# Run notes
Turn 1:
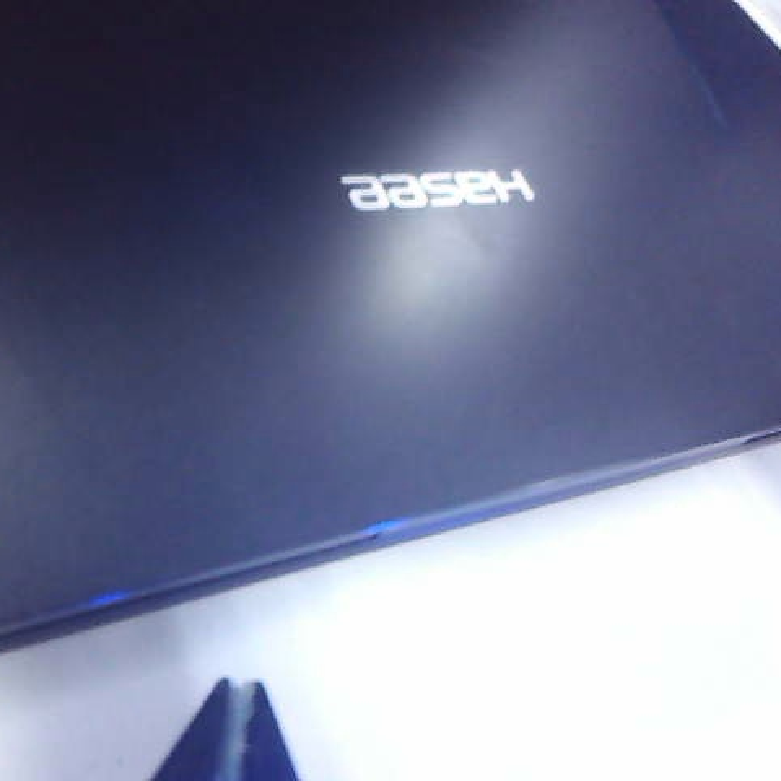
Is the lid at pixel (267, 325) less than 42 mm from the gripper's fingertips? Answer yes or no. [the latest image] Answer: no
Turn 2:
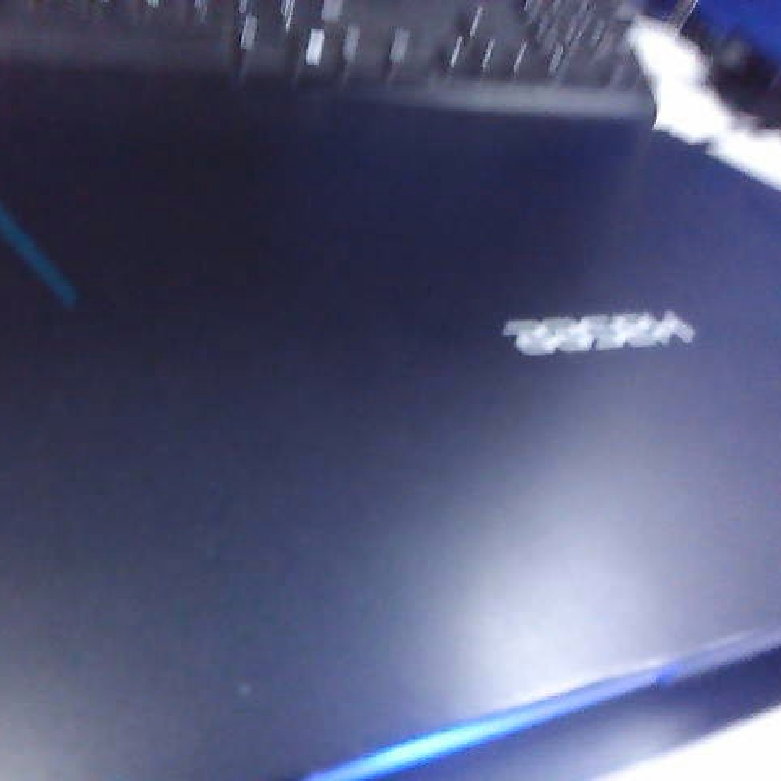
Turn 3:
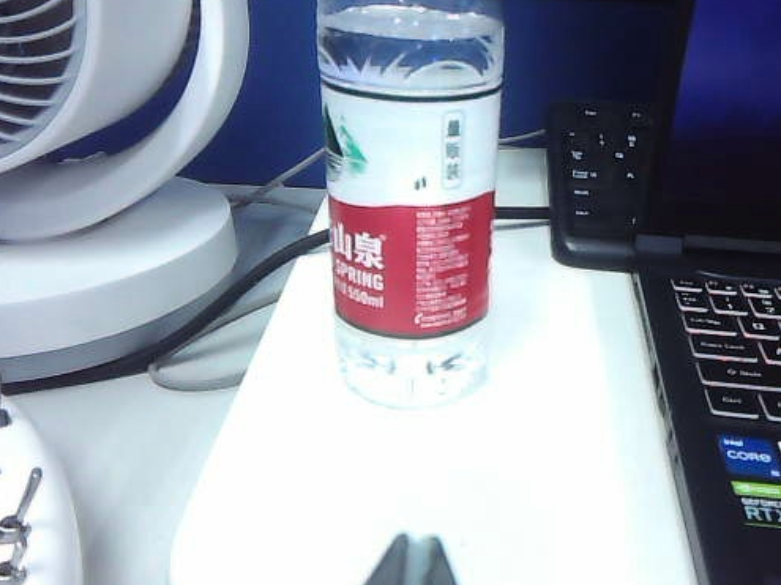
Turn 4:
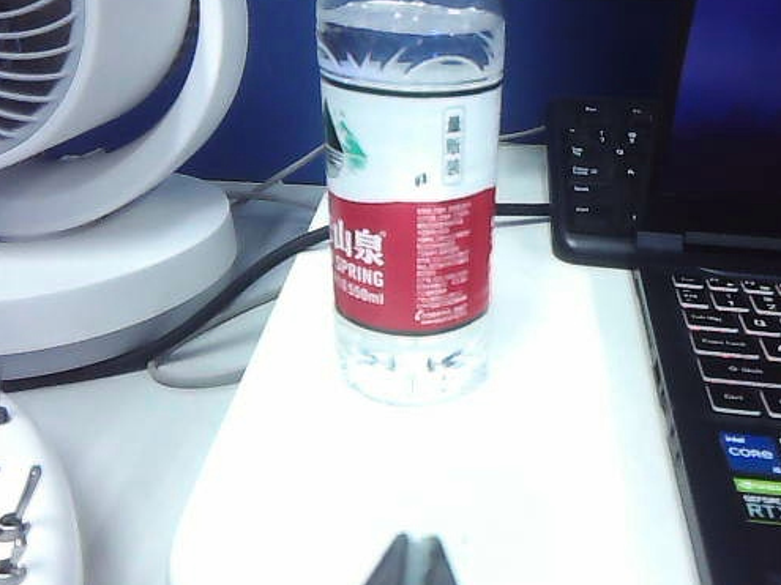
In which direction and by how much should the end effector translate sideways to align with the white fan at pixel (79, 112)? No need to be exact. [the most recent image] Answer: left 180 mm
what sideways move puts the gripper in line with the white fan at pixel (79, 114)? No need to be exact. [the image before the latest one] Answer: left 179 mm
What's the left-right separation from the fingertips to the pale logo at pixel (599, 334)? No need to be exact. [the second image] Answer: right 105 mm
